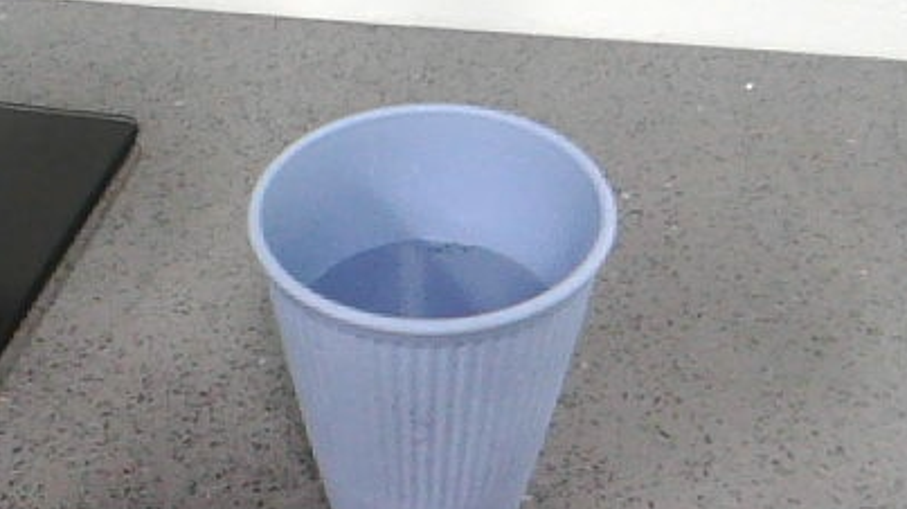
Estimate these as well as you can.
[request] i wonder if the light blue ribbed plastic cup is wider than 4 cm
(A) No
(B) Yes
[reply] B
[request] If you measured the light blue ribbed plastic cup with a tape, what would you get along its longest side?
(A) 19 cm
(B) 32 cm
(C) 11 cm
[reply] C
[request] What's the range from the camera to the light blue ribbed plastic cup?
(A) 28 cm
(B) 14 cm
(C) 20 cm
[reply] A
